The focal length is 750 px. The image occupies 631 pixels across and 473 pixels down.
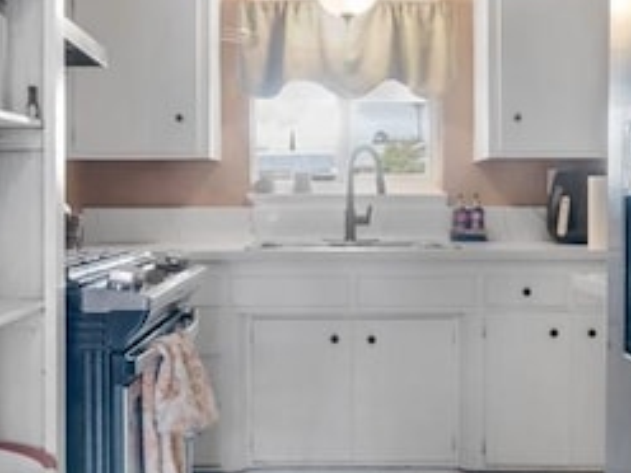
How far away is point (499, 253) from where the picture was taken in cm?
293

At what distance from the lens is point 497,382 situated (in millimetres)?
2979

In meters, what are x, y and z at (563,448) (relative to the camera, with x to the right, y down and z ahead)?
(0.98, 0.83, 2.96)

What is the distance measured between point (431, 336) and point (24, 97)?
1996 mm

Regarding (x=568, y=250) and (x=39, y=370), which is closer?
(x=39, y=370)

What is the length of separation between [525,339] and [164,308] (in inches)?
67.3

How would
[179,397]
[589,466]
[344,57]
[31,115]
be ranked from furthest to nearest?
[344,57], [589,466], [179,397], [31,115]

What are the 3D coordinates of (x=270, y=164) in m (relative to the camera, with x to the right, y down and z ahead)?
(-0.21, -0.36, 3.67)

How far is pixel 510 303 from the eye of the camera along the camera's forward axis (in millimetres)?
2957

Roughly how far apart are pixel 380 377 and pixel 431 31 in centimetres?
162

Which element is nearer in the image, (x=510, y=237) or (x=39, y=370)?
(x=39, y=370)

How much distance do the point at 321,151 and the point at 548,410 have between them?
1.59 metres

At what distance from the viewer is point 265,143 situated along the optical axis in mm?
3677

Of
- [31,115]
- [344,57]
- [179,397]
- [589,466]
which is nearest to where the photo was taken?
[31,115]

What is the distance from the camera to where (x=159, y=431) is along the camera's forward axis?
1637 millimetres

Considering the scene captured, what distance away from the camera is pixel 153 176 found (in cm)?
354

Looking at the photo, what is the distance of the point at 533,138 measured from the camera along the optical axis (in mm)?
3173

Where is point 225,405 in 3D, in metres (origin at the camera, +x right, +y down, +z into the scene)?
(-0.35, 0.66, 3.00)

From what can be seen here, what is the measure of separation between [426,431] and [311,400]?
0.47 metres

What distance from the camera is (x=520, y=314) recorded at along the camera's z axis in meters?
2.96

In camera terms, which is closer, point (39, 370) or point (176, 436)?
point (39, 370)

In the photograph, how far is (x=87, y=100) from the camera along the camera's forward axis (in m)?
3.18

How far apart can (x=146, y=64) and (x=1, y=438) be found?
2077 mm
